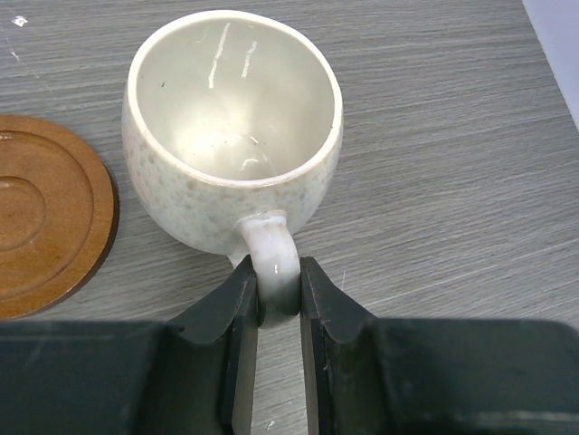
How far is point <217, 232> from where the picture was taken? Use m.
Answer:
0.135 metres
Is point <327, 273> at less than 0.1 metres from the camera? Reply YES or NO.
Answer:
NO
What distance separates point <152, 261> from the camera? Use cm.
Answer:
19.9 centimetres
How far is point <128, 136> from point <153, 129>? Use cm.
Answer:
1.9 centimetres
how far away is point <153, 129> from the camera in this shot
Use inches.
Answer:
5.7 inches
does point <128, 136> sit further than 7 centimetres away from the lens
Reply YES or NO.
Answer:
YES
